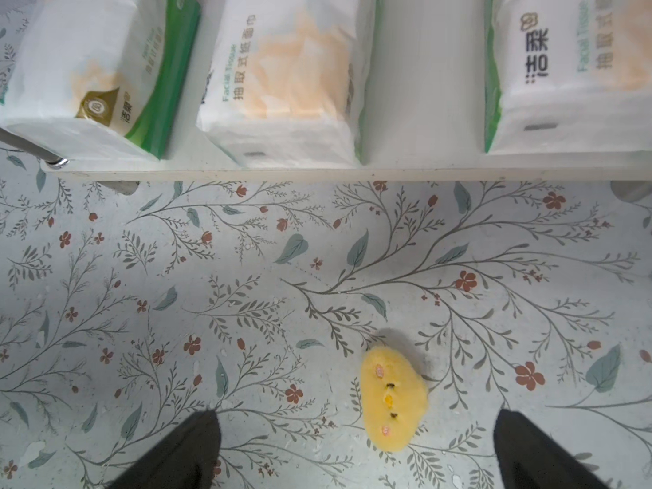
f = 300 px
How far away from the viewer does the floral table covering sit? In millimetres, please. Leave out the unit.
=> 221
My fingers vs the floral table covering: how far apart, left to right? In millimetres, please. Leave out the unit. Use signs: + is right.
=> 156
